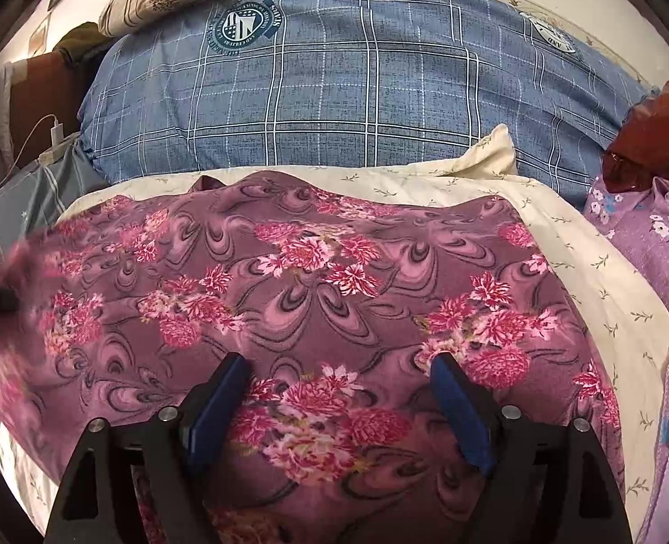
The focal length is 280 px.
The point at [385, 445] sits 7.3 centimetres from the camera.
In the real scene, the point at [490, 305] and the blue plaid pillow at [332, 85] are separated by 39.7 centimetres, point to point.
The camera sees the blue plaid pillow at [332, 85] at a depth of 35.8 centimetres.
